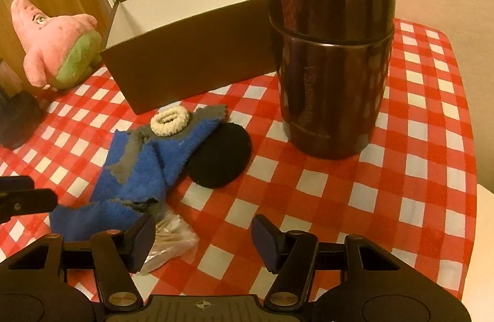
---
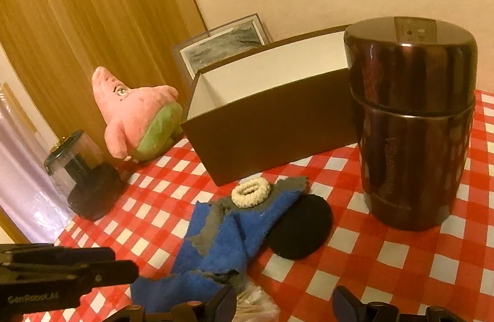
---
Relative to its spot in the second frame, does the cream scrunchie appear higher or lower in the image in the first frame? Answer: higher
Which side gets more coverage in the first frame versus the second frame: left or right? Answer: right
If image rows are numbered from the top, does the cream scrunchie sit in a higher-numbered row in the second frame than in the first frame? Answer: yes
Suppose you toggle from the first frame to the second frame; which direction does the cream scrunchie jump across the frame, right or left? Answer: right
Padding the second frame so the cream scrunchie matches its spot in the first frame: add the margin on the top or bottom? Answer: bottom
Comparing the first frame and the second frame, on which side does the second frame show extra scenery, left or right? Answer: left
